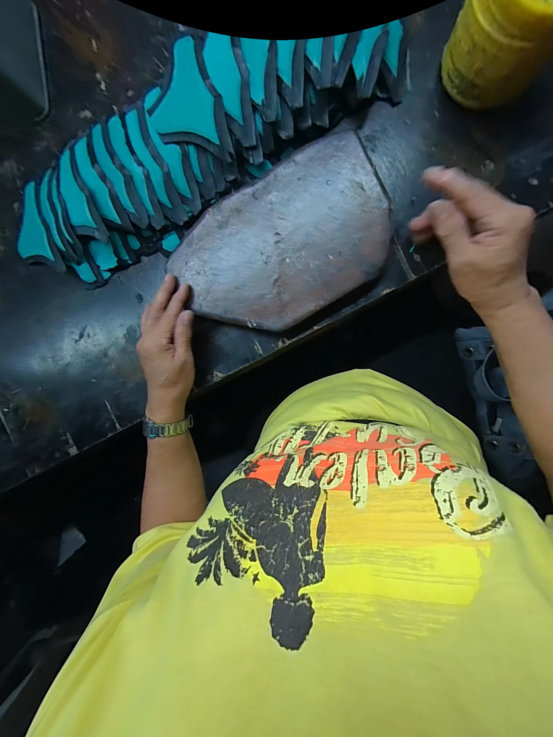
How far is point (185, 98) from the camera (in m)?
0.291
